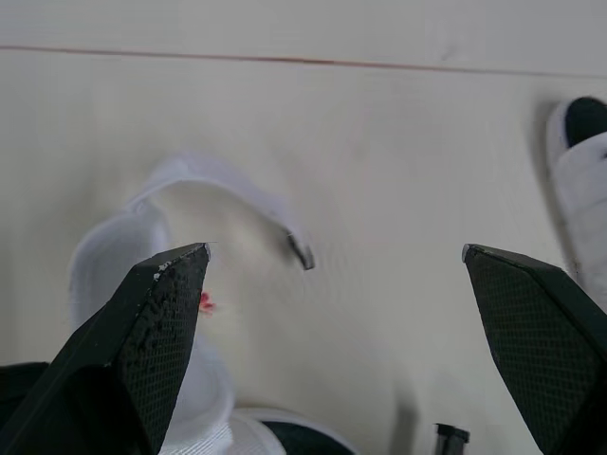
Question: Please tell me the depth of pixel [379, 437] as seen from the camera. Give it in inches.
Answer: 7.6

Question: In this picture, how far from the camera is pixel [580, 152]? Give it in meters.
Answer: 0.266

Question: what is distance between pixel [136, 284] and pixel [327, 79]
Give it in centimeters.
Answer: 20.2

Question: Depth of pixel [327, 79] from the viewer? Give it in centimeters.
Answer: 23.6

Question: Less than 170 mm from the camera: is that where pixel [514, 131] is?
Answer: no

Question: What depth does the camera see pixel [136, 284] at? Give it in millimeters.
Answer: 70

